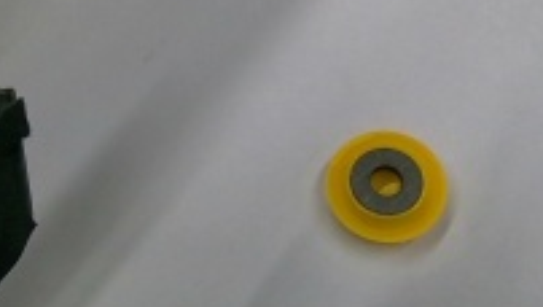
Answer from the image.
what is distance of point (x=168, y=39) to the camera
About 180 mm.
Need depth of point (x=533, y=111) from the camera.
About 160 mm.
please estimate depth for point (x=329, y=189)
About 149 mm.
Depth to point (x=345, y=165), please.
About 151 mm.
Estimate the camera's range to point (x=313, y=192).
About 155 mm.
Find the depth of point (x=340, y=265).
About 146 mm.
